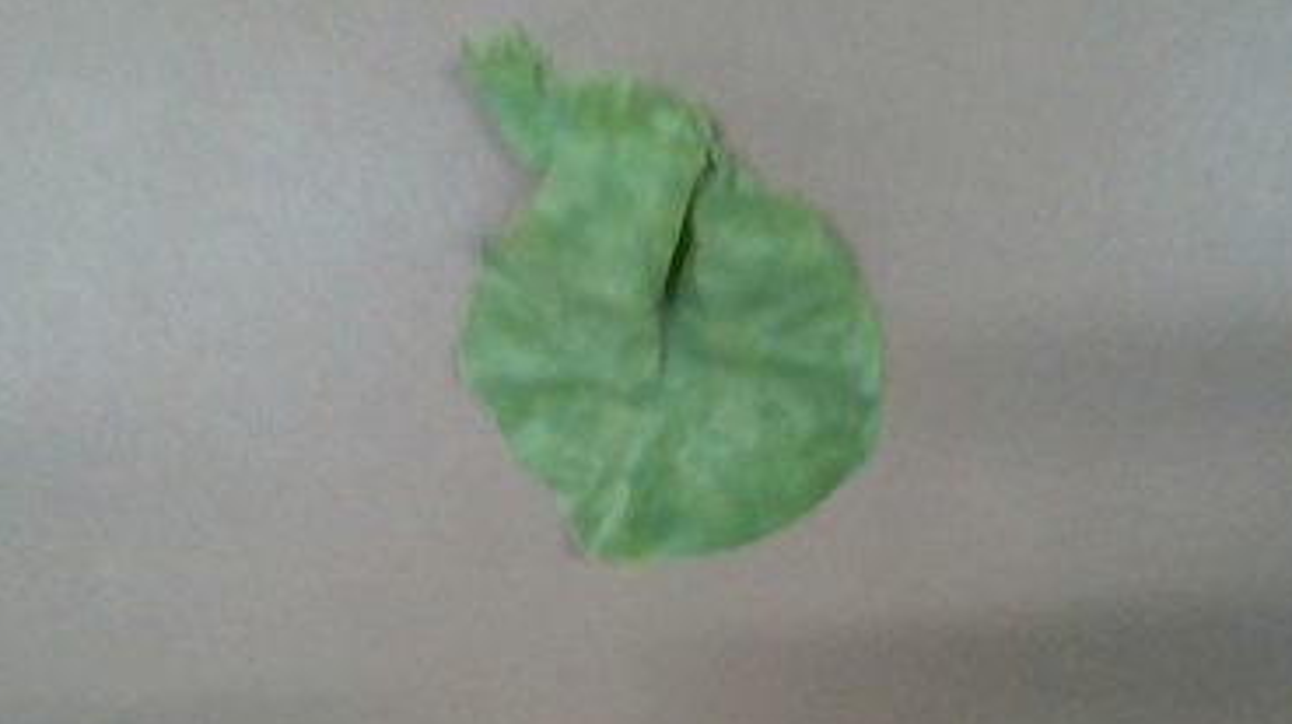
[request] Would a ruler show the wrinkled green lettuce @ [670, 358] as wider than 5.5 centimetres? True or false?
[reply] True
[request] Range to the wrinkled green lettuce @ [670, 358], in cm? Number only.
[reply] 35.5
